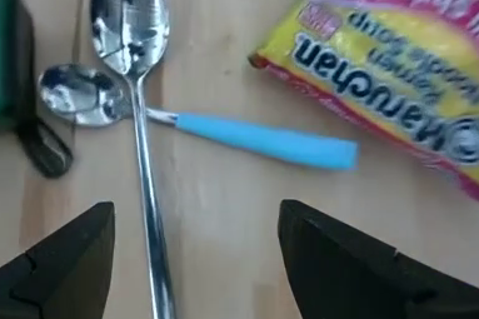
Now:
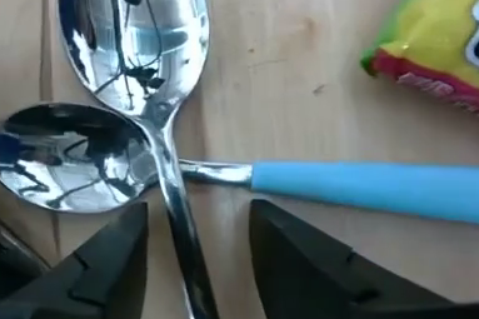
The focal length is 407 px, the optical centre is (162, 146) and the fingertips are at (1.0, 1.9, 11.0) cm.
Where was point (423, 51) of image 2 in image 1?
[273, 54]
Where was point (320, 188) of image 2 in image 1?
[212, 131]
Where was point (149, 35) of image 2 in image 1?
[137, 29]
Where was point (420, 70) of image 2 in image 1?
[272, 64]
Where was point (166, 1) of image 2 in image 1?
[148, 14]
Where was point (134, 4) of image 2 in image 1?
[131, 11]
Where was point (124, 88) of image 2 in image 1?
[121, 56]
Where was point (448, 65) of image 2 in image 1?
[284, 63]
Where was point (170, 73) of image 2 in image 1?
[146, 51]
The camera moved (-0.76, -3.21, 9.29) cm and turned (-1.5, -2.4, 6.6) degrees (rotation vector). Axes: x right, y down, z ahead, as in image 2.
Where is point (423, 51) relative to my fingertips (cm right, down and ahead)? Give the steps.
Same point in image 1: (273, 54)
Lens distortion: small
With the camera's turn undone = (273, 54) rotated by (1.5, 2.4, -6.6) degrees = (280, 28)
Shift in x = 280 - 423 = -143 px
Pixels from centre = 280 - 162 = 118 px
Depth = (focal length · move right - pixels from centre · move ahead) / shift = (407 · (-0.76) - 118 · 9.29) / (-143) = (-309.32 - 1096.22) / (-143) = -1405.54 / (-143) = 9.8 cm
Right of the camera = (x - centre x) · depth / focal length = (423 - 162) · 9.8 / 407 = 6.3 cm
Down from the camera = (y - centre y) · depth / focal length = (51 - 146) · 9.8 / 407 = -2.3 cm
Offset = (right, down, depth) - fingertips = (6.3, -2.3, 9.8) - (1.0, 1.9, 11.0) = (5.3, -4.2, -1.2) cm
Between the fingers? no
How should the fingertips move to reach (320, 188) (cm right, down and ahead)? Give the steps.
Same point in image 1: (212, 131)
Lens distortion: small
With the camera's turn undone = (212, 131) rotated by (1.5, 2.4, -6.6) degrees = (227, 114)
Shift in x = 227 - 320 = -93 px
Pixels from centre = 227 - 162 = 65 px
Depth = (focal length · move right - pixels from centre · move ahead) / shift = (407 · (-0.76) - 65 · 9.29) / (-93) = (-309.32 - 603.85) / (-93) = -913.17 / (-93) = 9.8 cm
Right of the camera = (x - centre x) · depth / focal length = (320 - 162) · 9.8 / 407 = 3.8 cm
Down from the camera = (y - centre y) · depth / focal length = (188 - 146) · 9.8 / 407 = 1.0 cm
Offset = (right, down, depth) - fingertips = (3.8, 1.0, 9.8) - (1.0, 1.9, 11.0) = (2.8, -0.9, -1.2) cm
Between the fingers? maybe
